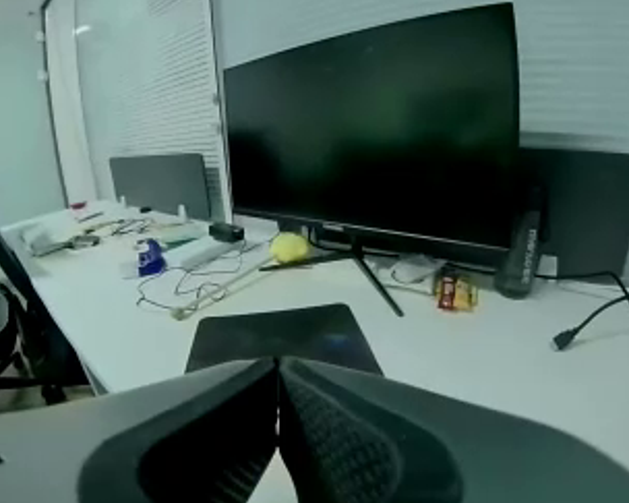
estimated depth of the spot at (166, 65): 38 inches.
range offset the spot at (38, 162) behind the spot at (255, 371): 75 inches.
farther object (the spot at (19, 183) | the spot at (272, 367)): The spot at (19, 183).
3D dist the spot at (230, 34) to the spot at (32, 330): 44 inches.
